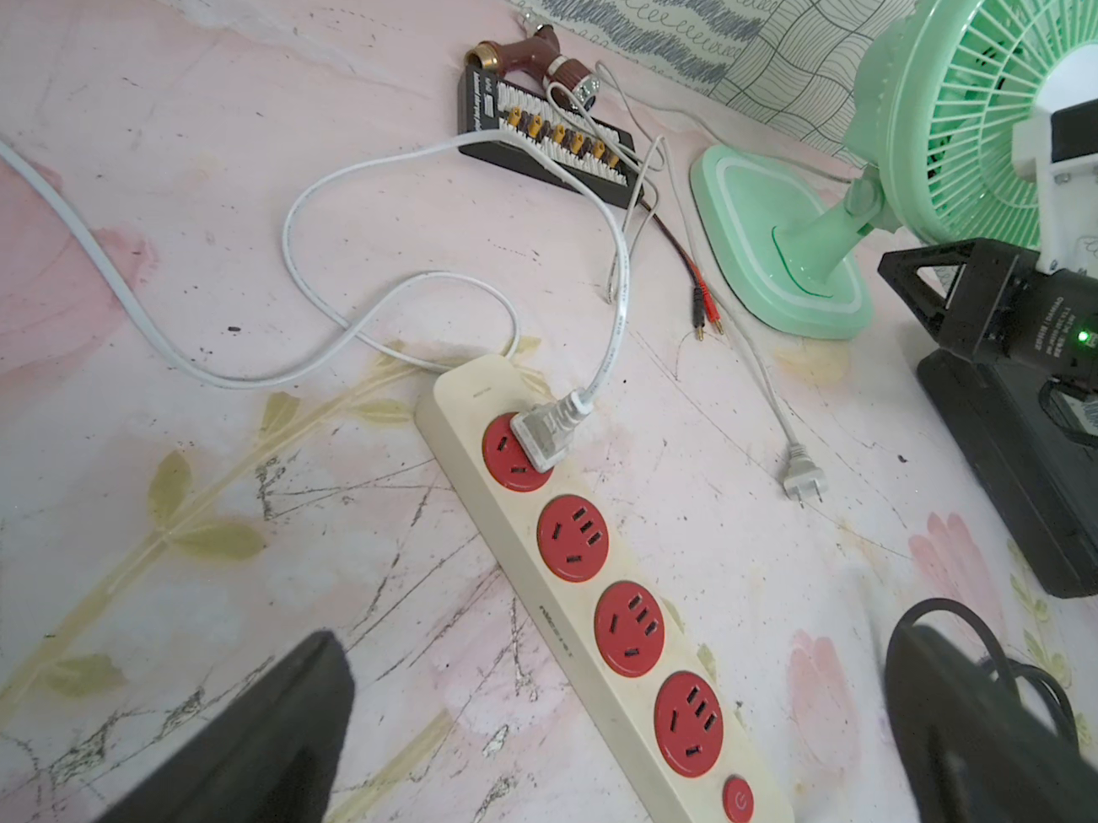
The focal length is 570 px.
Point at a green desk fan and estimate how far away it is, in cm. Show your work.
Pixel: (1056, 17)
Edge pixels: (898, 20), (1072, 234)
Span in the image = √((1072 − 898)² + (234 − 20)²) = 276 px
Actual span ≈ 15.8 cm
Distance = focal length × actual span ÷ span in the image = 570 × 15.8 ÷ 276 = 32.6 cm
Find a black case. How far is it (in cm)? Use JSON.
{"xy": [1067, 497], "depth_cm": 50.4}
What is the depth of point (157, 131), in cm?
27.9
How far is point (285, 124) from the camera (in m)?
0.322
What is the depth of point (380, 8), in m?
0.411
